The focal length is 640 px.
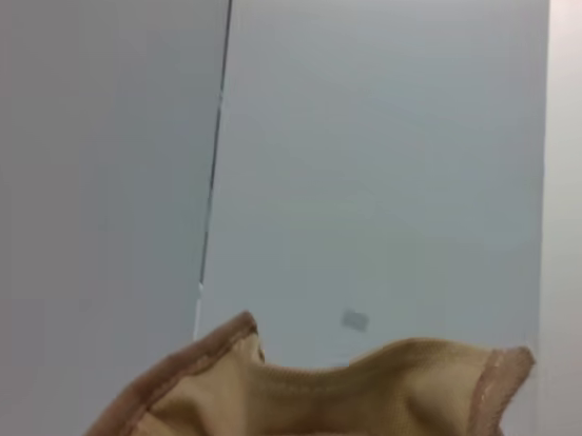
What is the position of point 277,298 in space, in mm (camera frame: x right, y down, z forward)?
(-17, 103, 813)

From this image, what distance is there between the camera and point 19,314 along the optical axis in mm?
546

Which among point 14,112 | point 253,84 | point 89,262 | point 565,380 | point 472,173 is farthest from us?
point 565,380

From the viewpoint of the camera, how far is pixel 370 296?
2.559 ft

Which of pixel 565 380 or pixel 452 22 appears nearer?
pixel 452 22

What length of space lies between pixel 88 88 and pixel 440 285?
446 millimetres

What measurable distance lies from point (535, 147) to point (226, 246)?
39.7 cm

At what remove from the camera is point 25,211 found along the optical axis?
546 mm

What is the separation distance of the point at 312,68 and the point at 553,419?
767 millimetres

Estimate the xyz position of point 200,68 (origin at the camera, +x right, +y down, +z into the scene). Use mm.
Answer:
(-116, -192, 822)

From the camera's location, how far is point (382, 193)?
0.799m

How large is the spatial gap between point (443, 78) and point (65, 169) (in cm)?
46.6

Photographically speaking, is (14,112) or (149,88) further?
(149,88)

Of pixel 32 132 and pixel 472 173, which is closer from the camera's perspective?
pixel 32 132

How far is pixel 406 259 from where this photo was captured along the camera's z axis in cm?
77.6

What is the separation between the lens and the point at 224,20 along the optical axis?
87.0cm

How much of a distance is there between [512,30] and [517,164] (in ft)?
0.547

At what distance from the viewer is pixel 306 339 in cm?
79.3

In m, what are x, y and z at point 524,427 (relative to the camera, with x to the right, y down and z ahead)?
(0.255, 0.229, 0.716)

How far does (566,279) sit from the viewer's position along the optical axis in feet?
3.993

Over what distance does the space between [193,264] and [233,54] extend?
0.974ft

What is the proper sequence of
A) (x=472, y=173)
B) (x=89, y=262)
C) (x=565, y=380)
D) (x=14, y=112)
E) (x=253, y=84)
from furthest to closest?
(x=565, y=380), (x=253, y=84), (x=472, y=173), (x=89, y=262), (x=14, y=112)

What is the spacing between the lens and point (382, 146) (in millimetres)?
809
